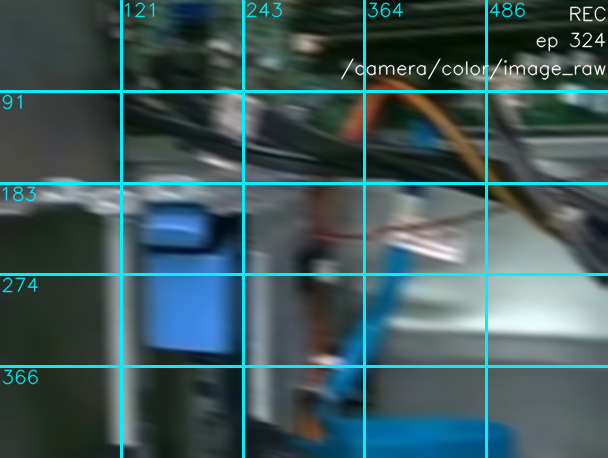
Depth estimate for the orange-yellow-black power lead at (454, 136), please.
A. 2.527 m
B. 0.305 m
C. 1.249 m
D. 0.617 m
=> B
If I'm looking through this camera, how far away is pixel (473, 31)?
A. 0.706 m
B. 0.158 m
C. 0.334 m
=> C
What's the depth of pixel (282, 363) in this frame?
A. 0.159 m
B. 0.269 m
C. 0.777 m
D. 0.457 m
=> B
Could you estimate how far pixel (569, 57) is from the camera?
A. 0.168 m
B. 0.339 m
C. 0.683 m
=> B
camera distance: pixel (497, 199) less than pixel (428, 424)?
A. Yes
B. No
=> B
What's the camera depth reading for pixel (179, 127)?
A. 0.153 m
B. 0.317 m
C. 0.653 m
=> B
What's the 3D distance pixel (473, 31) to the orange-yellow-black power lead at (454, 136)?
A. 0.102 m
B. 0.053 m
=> B
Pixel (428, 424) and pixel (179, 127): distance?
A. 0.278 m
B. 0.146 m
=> B
